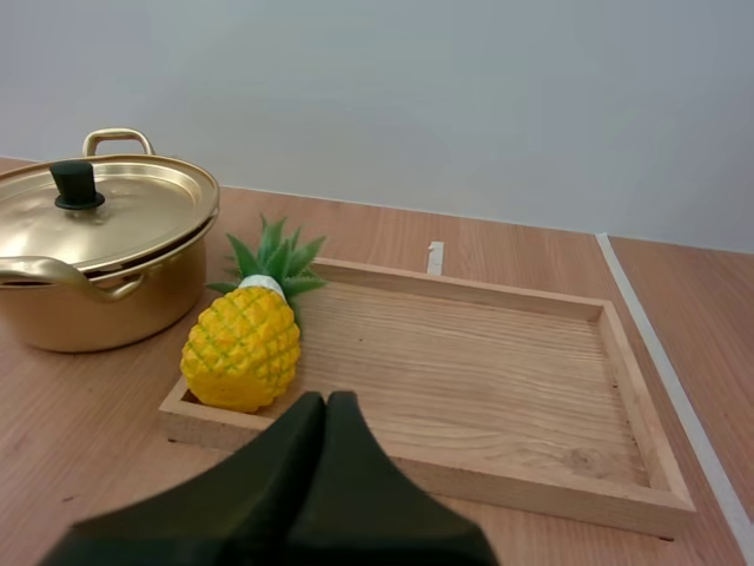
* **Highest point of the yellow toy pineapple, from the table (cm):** 7
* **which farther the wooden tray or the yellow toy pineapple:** wooden tray
